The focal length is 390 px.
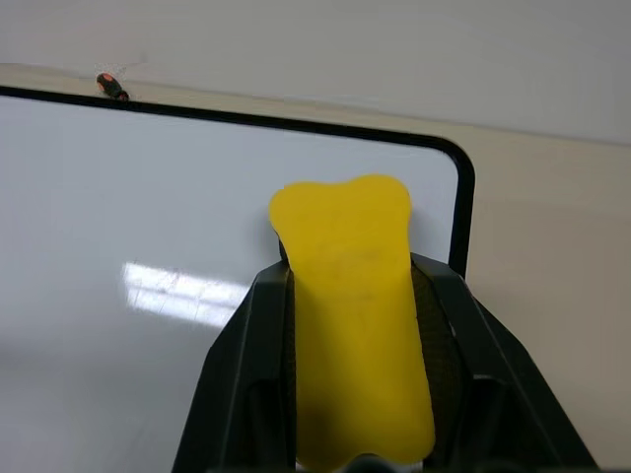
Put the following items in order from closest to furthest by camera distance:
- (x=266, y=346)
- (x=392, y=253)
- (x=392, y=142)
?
(x=266, y=346), (x=392, y=253), (x=392, y=142)

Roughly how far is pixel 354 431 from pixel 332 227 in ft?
0.152

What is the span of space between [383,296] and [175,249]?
0.065 meters

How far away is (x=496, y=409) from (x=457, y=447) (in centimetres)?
1.1

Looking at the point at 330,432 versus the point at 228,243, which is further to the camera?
the point at 228,243

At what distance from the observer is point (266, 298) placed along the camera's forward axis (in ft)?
0.253

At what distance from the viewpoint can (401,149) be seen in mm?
129

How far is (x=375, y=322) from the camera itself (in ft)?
0.286

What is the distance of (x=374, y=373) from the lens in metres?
0.083

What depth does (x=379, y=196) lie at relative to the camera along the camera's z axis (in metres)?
0.103

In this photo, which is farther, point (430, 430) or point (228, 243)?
point (228, 243)

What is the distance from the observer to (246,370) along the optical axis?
0.063 meters

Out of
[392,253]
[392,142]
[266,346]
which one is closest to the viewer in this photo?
[266,346]

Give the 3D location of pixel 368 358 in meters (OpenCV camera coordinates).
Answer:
(0.013, 0.027, 0.085)

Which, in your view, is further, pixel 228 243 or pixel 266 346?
pixel 228 243

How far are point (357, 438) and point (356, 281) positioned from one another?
33 millimetres

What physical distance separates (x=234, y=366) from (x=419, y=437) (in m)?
0.041

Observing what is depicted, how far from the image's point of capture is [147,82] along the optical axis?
156 mm

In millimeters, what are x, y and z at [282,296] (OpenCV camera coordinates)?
(-6, 12, 78)

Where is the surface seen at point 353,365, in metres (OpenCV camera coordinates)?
(0.009, 0.028, 0.084)

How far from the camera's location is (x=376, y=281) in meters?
0.091

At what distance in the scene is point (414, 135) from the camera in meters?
0.133
